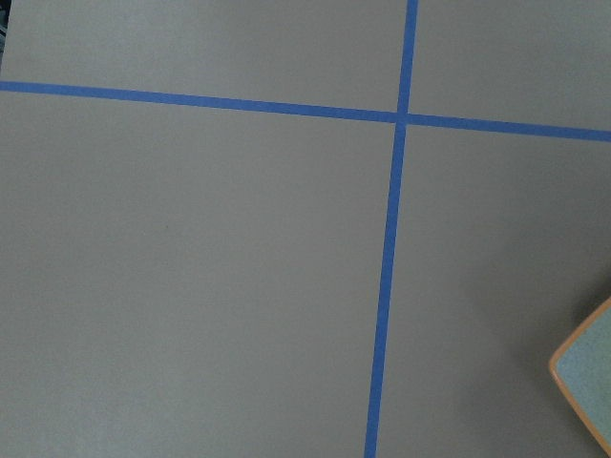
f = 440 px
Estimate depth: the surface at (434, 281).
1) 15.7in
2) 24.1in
1
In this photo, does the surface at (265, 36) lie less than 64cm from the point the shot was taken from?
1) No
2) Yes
2
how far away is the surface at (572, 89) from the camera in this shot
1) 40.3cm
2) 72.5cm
1
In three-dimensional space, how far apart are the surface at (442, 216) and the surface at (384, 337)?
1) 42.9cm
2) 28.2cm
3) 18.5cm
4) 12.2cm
4
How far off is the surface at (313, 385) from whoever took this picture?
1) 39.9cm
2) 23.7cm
1
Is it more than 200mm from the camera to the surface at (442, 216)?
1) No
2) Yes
2
